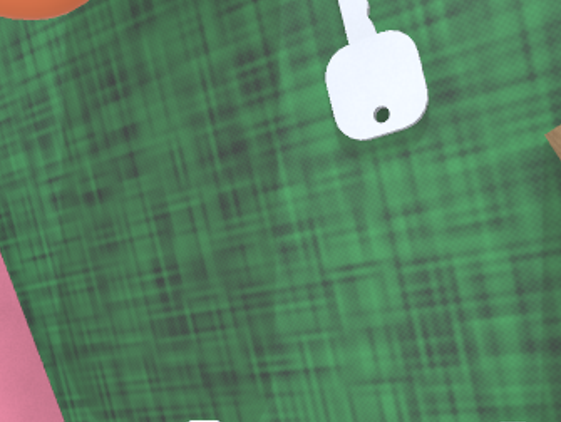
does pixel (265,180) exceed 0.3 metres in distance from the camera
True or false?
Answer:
false
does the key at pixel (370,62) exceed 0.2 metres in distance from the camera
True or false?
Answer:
false
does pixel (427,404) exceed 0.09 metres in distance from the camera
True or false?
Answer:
true
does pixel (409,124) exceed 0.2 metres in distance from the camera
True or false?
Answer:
false
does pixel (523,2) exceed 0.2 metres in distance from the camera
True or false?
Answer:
false
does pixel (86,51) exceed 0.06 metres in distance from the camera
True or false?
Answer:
true
